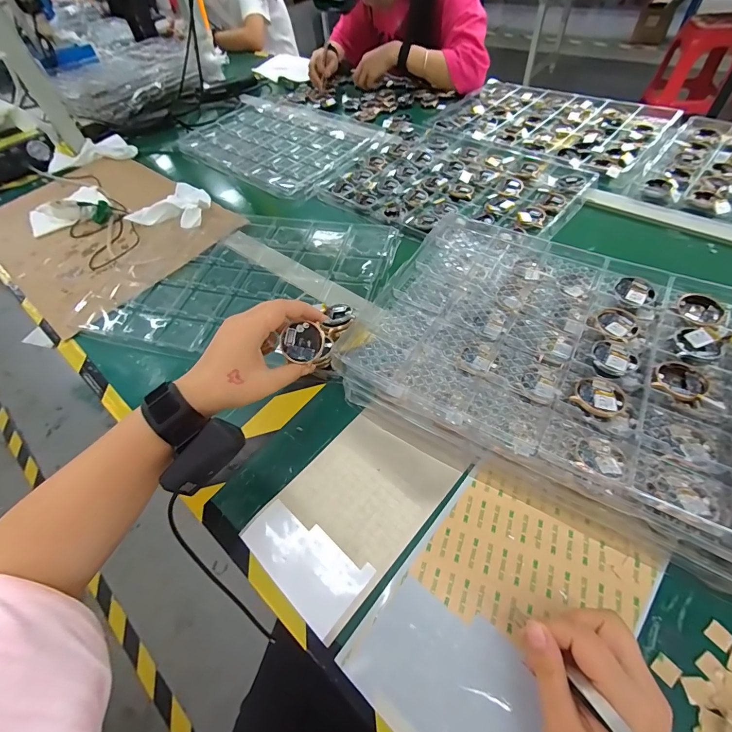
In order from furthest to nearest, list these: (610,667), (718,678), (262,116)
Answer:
(262,116) > (718,678) > (610,667)

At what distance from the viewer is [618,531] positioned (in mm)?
329

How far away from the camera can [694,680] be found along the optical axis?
0.884ft

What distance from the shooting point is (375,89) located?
0.98 meters

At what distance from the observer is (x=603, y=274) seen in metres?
0.45

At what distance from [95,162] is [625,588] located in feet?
4.12

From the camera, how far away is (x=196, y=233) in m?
0.66

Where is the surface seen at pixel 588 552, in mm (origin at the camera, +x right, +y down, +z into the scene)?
(197, 166, 322)

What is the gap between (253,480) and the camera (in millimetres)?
393

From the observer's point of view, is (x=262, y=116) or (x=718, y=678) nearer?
(x=718, y=678)

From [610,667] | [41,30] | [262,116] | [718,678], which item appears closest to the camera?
[610,667]

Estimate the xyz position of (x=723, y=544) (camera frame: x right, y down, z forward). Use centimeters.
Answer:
(27.2, 13.6, 27.7)

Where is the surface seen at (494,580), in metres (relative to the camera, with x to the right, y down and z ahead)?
(0.113, 0.188, 0.318)

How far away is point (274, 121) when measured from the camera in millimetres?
938

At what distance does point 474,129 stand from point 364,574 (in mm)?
875

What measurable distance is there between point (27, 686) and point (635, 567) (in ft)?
1.41

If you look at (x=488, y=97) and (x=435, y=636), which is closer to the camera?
(x=435, y=636)

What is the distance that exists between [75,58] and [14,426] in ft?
4.20

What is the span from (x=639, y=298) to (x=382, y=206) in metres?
0.44

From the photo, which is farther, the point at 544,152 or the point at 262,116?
the point at 262,116

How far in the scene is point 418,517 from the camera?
35.4 centimetres

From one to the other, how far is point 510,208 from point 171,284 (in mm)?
582

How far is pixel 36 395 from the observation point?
1.46 metres
